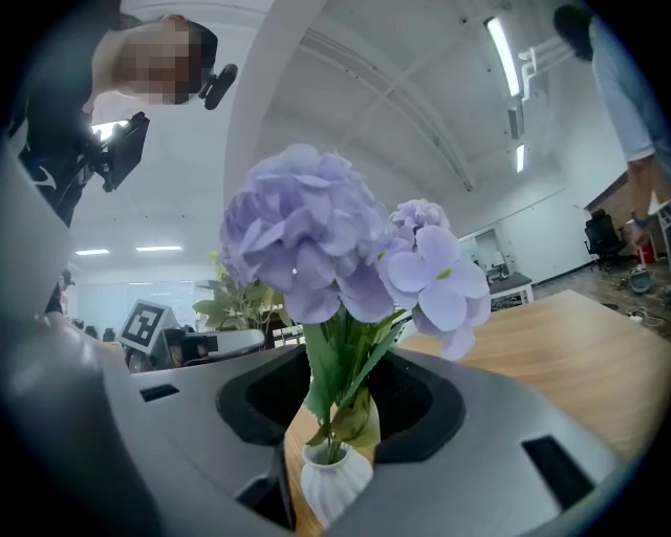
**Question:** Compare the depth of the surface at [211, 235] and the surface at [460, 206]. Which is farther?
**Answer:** The surface at [460, 206].

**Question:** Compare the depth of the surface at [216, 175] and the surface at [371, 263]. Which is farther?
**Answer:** The surface at [216, 175].

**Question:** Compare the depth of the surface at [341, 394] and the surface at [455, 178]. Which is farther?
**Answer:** The surface at [455, 178].

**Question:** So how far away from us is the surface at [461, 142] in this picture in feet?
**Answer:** Approx. 6.6 ft.

